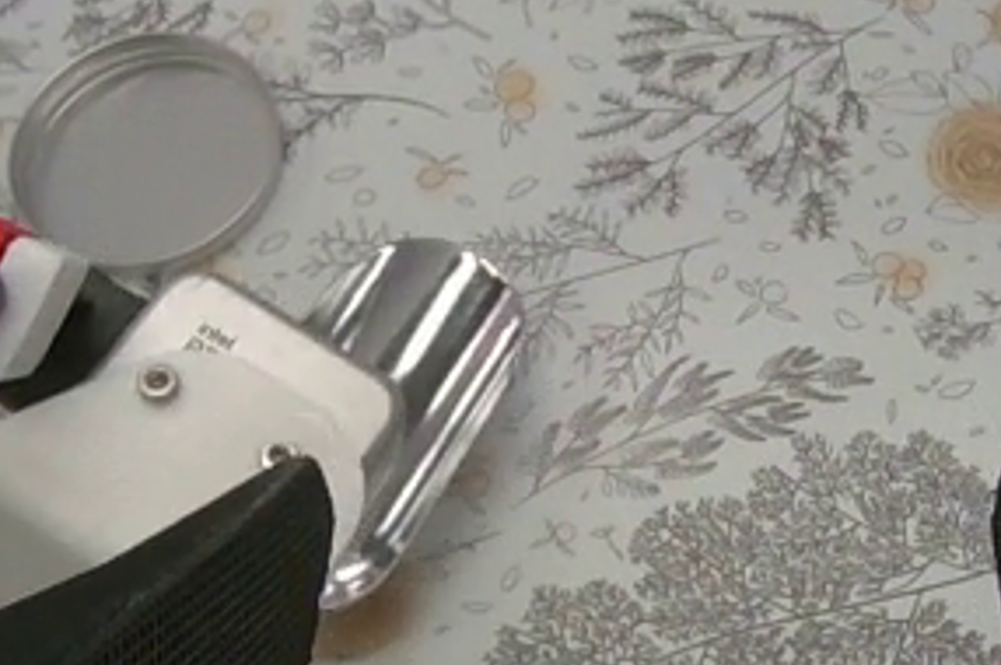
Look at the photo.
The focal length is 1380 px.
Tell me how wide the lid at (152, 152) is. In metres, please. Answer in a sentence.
Edge to edge, the lid at (152, 152) spans 0.089 meters.

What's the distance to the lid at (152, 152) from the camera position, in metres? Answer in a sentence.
The camera's distance to the lid at (152, 152) comes out to 0.448 meters.

